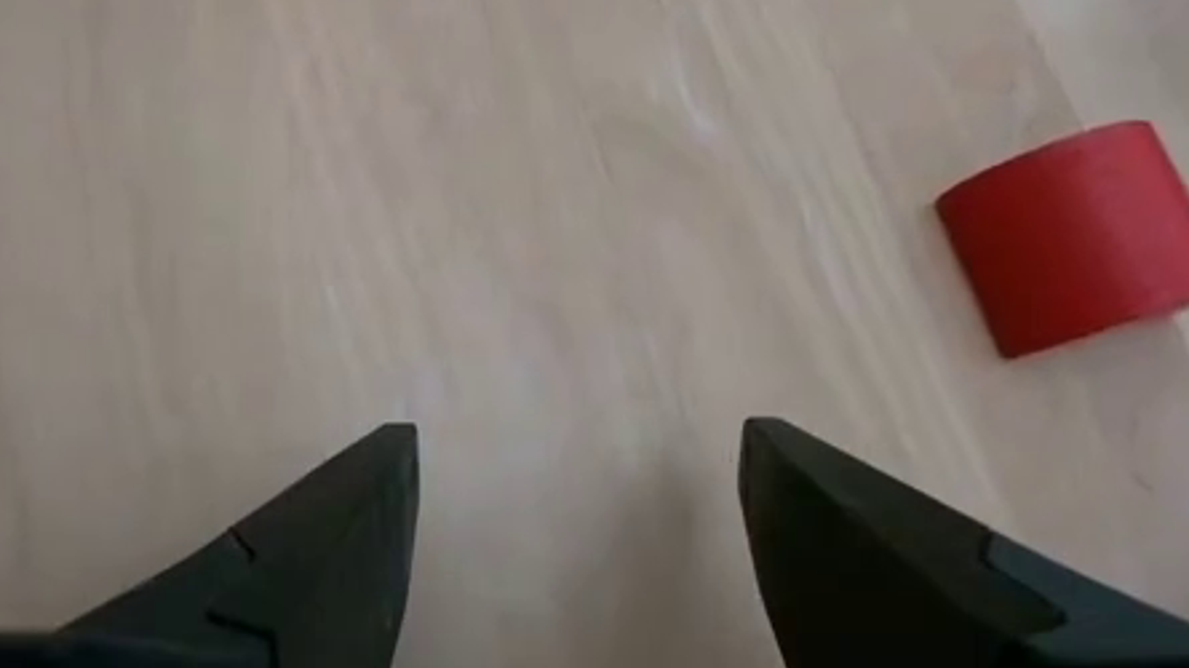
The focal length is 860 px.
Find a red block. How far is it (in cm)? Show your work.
Pixel: (1088, 236)
Edge pixels: (1044, 144), (1119, 324)
Size in pixels = sqrt((1119 - 1044)^2 + (324 - 144)^2) = 195 px
True size: about 3.0 cm
Depth = focal length * true size / size in pixels = 860 * 3.0 / 195 = 13.2 cm
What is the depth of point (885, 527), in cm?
7.5
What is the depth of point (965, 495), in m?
0.129
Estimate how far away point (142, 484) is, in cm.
10.6
